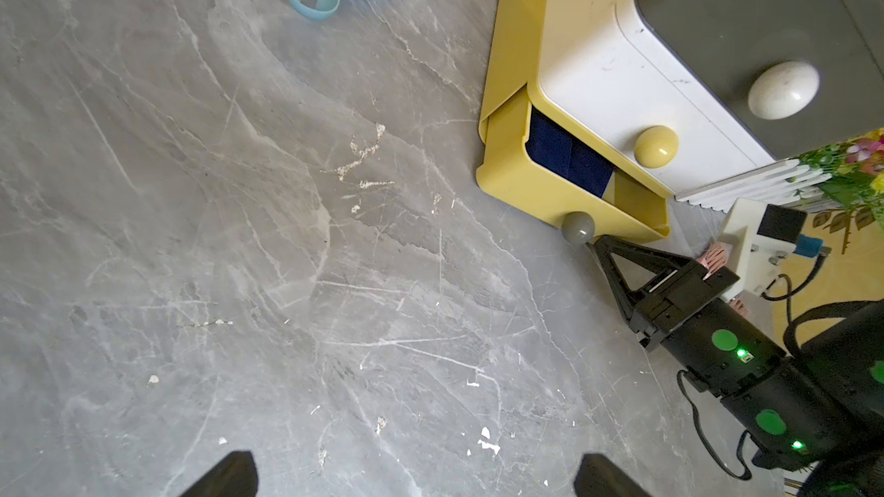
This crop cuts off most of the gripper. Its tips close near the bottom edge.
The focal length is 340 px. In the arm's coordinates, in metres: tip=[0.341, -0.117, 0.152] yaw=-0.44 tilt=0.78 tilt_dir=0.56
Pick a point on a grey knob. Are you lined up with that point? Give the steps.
Grey knob: pixel (578, 228)
Where the gripper would land, going straight down: (306, 397)
Error right in the picture ≈ 0.233 m
Error up in the picture ≈ 0.130 m
Picture right, in the arm's axes = (cos(yaw), sin(yaw)) = (cos(-0.44), sin(-0.44)) = (0.905, -0.426)
Picture up, in the arm's axes = (-sin(yaw), cos(yaw)) = (0.426, 0.905)
Move = error right × picture right + error up × picture up = 0.233 × (0.905, -0.426) + 0.130 × (0.426, 0.905) = (0.266, 0.018) m
Goal = tip + move = (0.341, -0.117) + (0.266, 0.018) = (0.607, -0.099) m
Distance to move = √(0.266² + 0.018²) = 0.267 m
Lined up (within 0.02 m)? 0.267 ≥ 0.02, so no
